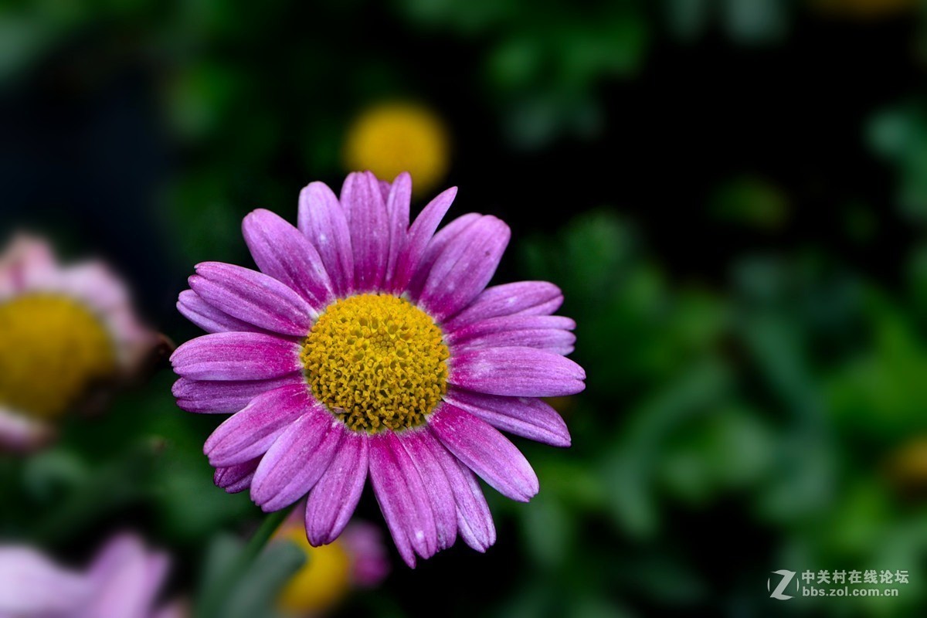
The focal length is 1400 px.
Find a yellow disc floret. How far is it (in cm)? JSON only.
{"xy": [376, 362], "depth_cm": 14.7}
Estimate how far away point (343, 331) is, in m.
0.148
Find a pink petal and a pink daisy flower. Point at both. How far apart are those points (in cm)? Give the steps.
Pink petal: pixel (516, 372), depth ~ 14.1 cm
Pink daisy flower: pixel (375, 364), depth ~ 14.7 cm
Offset across the image ~ 1.5 cm
Depth offset = 14.7 - 14.1 = 0.6 cm
Distance = sqrt(offset across the image**2 + depth offset**2) = sqrt(1.5**2 + 0.6**2) = 1.6 cm
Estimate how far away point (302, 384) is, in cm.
14.5
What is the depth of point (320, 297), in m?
0.149
